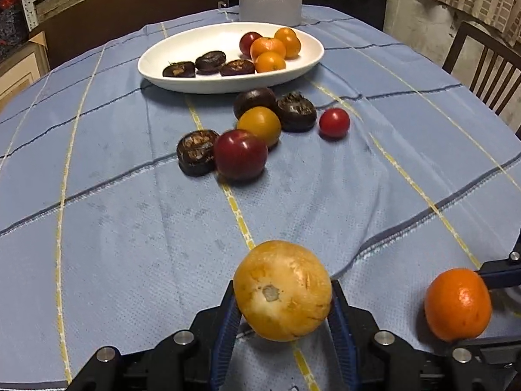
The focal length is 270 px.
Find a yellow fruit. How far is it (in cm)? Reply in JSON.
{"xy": [282, 291], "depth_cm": 9.8}
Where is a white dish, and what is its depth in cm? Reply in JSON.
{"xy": [183, 80], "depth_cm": 22.7}
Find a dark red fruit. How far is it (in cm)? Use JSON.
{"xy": [239, 153], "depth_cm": 17.8}
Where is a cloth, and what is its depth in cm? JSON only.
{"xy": [114, 220], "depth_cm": 18.1}
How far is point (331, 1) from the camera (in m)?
1.205
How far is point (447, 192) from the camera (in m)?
0.211
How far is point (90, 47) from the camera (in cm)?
73.5
